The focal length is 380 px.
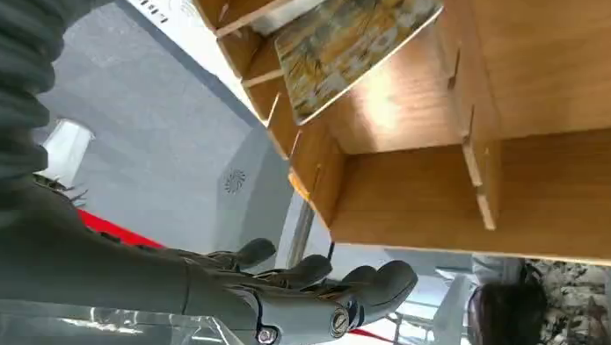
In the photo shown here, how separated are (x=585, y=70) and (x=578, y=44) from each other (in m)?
0.01

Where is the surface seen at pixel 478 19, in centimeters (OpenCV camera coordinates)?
(7.1, -6.3, 15.8)

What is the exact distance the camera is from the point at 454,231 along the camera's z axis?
0.646 feet

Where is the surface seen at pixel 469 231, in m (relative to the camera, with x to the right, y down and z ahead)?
(0.083, 0.030, 0.193)

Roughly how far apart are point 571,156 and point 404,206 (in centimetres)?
8.5

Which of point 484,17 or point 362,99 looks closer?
point 484,17

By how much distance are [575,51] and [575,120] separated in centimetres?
4.2

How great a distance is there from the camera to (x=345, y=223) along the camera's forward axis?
0.24 meters

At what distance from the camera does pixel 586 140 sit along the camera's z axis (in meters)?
0.18

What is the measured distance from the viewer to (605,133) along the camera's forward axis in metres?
0.18

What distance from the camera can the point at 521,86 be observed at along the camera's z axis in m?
0.18

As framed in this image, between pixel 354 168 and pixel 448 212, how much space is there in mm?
71

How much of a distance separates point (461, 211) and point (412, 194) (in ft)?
0.10

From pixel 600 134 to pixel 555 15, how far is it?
0.234 feet

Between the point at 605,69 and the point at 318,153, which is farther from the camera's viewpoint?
the point at 318,153

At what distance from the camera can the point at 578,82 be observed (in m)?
0.17

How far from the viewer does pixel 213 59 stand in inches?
10.76

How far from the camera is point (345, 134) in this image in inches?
9.67

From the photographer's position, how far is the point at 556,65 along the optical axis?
16.5 centimetres

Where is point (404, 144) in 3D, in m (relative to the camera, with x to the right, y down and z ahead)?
(0.061, -0.017, 0.237)
